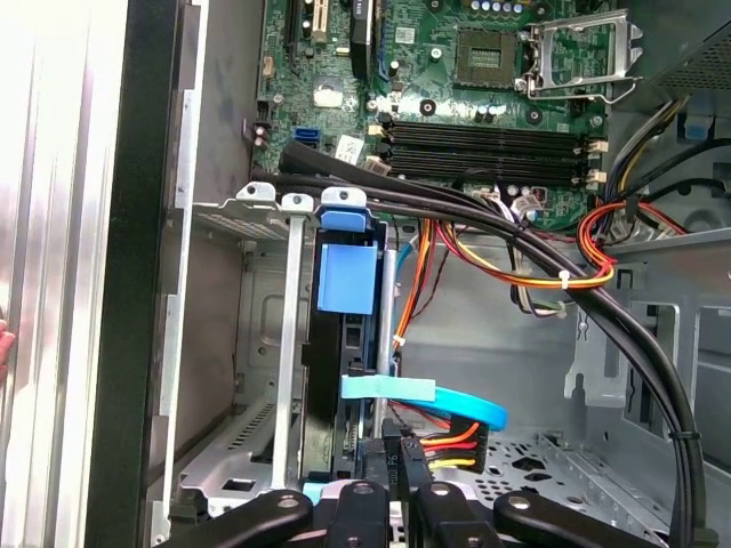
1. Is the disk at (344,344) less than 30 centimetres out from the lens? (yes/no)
Yes
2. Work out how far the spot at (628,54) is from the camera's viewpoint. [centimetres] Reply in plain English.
The distance from the camera to the spot at (628,54) is 29.2 centimetres.
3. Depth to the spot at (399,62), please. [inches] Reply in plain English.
From where the picture was taken, the spot at (399,62) is about 12.6 inches away.
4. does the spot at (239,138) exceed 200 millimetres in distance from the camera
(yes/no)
Yes
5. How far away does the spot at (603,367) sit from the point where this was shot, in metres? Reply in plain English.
The distance between the lens and the spot at (603,367) is 0.272 metres.
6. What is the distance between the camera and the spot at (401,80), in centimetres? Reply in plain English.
Looking through the camera, the spot at (401,80) is about 31.9 centimetres away.
